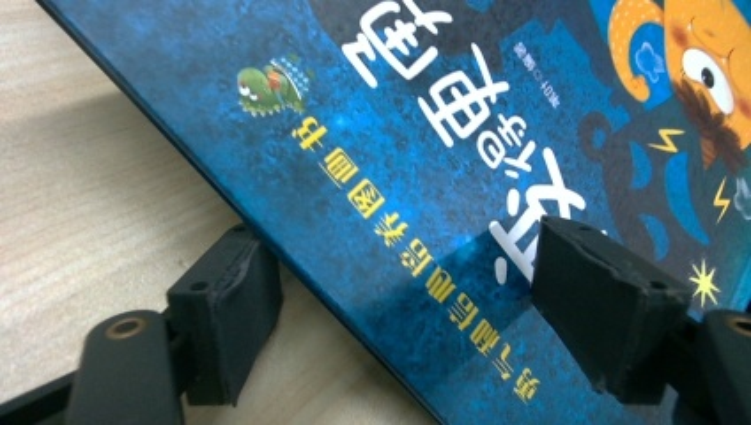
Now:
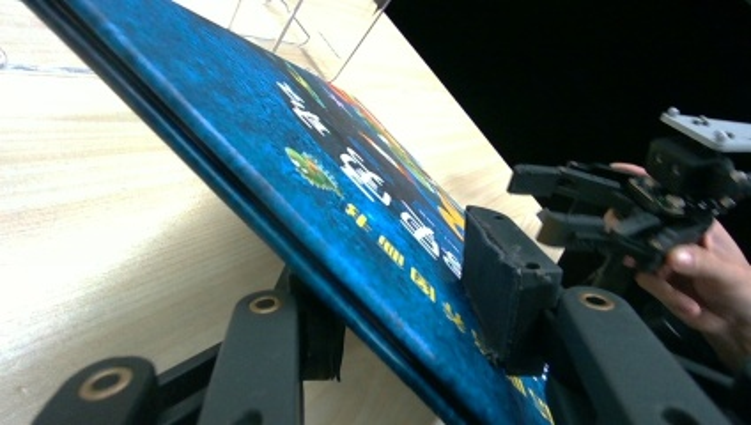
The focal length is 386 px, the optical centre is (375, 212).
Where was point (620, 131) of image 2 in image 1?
out of view
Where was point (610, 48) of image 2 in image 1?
out of view
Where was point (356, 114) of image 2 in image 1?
out of view
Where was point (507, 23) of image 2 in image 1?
out of view
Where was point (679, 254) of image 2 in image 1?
out of view
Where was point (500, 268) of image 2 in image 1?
on the gripper
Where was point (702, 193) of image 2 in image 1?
out of view
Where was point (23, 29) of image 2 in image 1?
out of view
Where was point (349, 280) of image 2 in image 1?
moved
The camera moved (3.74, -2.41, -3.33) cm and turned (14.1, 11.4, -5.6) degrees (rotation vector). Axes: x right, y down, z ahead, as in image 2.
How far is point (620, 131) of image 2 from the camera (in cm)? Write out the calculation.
In image 1: out of view, so can't triangulate
Estimated depth: about 108.9 cm
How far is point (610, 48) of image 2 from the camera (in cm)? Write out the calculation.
In image 1: out of view, so can't triangulate
Estimated depth: about 103.9 cm
